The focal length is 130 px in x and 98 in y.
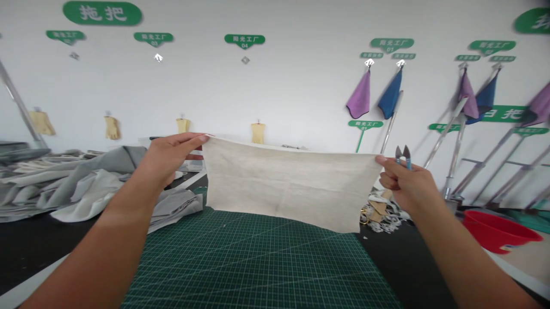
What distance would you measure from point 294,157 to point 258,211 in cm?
24.3

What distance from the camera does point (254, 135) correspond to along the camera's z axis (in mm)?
1368

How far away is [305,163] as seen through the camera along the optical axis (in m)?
0.306

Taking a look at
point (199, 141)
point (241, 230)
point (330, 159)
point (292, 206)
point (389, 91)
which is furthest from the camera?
point (389, 91)

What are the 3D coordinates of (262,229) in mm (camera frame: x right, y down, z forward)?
(-28, 305, 397)

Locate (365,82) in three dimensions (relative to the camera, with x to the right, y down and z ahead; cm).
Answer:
(78.5, -78.9, 110.8)

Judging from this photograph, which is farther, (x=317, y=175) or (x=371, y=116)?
(x=371, y=116)

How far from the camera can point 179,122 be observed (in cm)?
134.4

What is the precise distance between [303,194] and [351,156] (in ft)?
0.538

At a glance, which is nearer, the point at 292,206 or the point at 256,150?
the point at 256,150

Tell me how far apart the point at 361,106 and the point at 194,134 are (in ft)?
4.639

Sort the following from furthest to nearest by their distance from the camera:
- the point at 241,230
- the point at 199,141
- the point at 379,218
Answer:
the point at 379,218 → the point at 241,230 → the point at 199,141

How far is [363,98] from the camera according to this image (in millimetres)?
1150

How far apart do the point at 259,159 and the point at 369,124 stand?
1458mm

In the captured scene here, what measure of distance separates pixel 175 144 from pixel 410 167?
1.533 ft

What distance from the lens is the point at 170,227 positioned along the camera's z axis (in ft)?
1.307

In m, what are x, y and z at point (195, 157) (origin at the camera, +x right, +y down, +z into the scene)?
(-0.169, 0.010, 0.289)

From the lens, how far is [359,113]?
3.914 ft

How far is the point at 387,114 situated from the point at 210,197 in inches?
64.56

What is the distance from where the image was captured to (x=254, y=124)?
1.330 m

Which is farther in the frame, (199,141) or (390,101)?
(390,101)

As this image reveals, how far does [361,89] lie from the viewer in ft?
3.701

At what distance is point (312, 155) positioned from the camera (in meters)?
0.298
